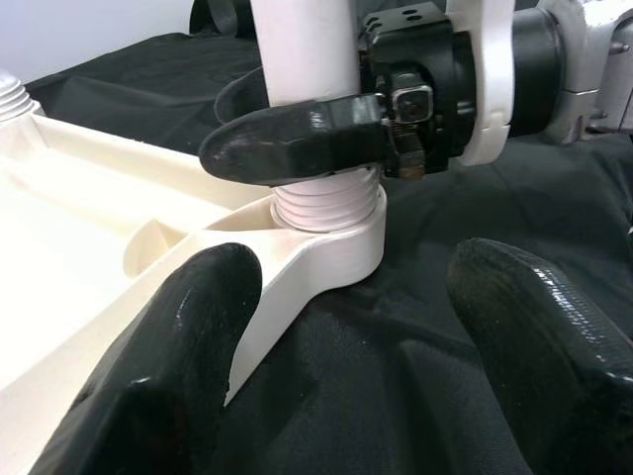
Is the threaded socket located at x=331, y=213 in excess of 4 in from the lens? yes
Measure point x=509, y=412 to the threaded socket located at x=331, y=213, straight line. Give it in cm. 11.2
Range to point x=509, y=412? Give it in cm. 7.5
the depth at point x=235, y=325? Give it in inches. 3.3
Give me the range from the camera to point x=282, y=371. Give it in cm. 17.4
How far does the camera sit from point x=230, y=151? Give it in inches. 5.6
